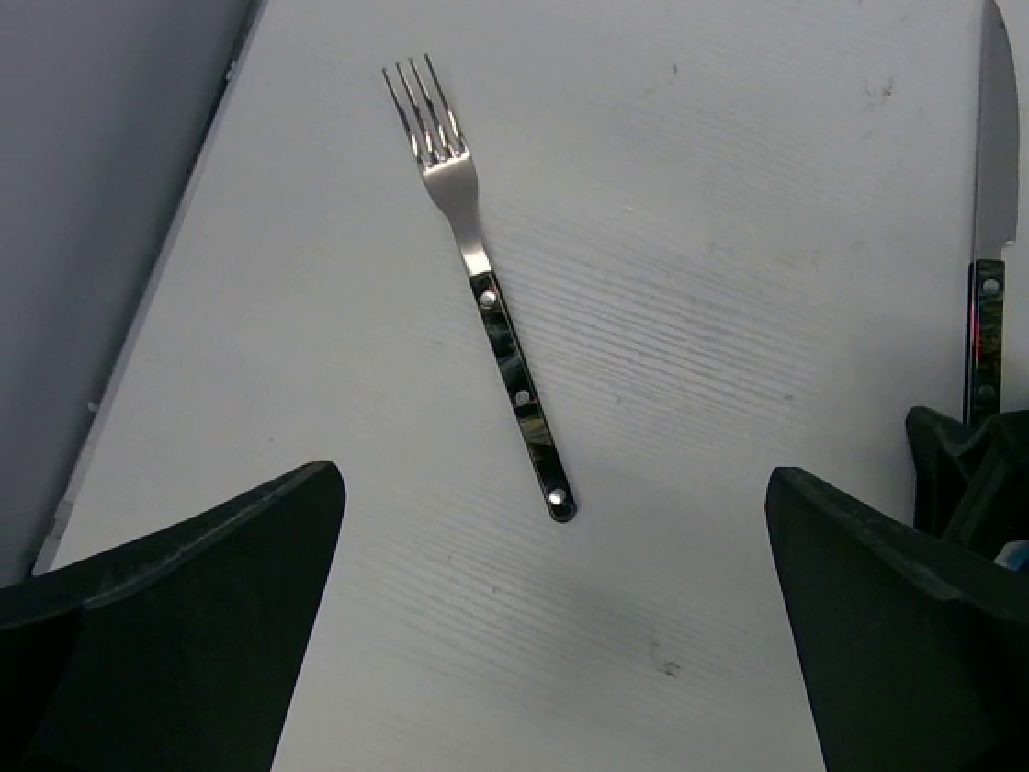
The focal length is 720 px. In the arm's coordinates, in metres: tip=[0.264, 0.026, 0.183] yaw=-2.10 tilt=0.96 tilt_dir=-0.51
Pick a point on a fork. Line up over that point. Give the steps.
Fork: pixel (482, 295)
Going straight down, the gripper lands at: (581, 464)
Error right in the picture ≈ -0.043 m
Error up in the picture ≈ 0.074 m
Picture right, in the arm's axes = (cos(yaw), sin(yaw)) = (cos(-2.10), sin(-2.10)) = (-0.505, -0.863)
Picture up, in the arm's axes = (-sin(yaw), cos(yaw)) = (0.863, -0.505)
Move = error right * picture right + error up * picture up = -0.043 * (-0.505, -0.863) + 0.074 * (0.863, -0.505) = (0.086, 0.000) m
New position = tip + move = (0.264, 0.026) + (0.086, 0.000) = (0.350, 0.026) m
Distance to move = sqrt(0.086^2 + 0.000^2) = 0.086 m
Already lined up (within 0.02 m)? 0.086 >= 0.02, so no
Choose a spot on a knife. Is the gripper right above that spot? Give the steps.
Knife: pixel (989, 219)
Going straight down, the gripper lands at: (581, 464)
Error right in the picture ≈ 0.179 m
Error up in the picture ≈ 0.108 m
Picture right, in the arm's axes = (cos(yaw), sin(yaw)) = (cos(-2.10), sin(-2.10)) = (-0.505, -0.863)
Picture up, in the arm's axes = (-sin(yaw), cos(yaw)) = (0.863, -0.505)
Move = error right * picture right + error up * picture up = 0.179 * (-0.505, -0.863) + 0.108 * (0.863, -0.505) = (0.003, -0.209) m
New position = tip + move = (0.264, 0.026) + (0.003, -0.209) = (0.267, -0.183) m
Distance to move = sqrt(0.003^2 + (-0.209)^2) = 0.209 m
Lined up (within 0.02 m)? 0.209 >= 0.02, so no
